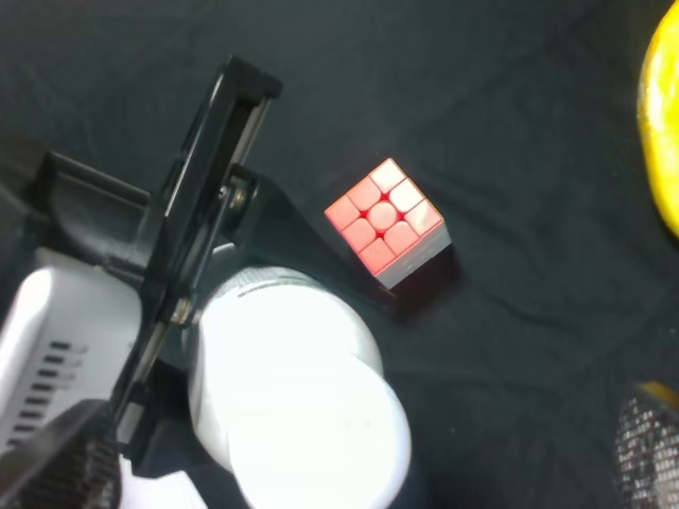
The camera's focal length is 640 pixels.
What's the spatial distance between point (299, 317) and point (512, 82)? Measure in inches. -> 14.1 in
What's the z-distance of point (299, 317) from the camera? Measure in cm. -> 16.7 cm
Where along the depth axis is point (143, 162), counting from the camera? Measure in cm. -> 52.5 cm
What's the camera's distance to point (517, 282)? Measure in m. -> 0.437 m
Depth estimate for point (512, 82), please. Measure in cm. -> 46.5 cm
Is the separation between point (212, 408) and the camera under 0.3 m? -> yes
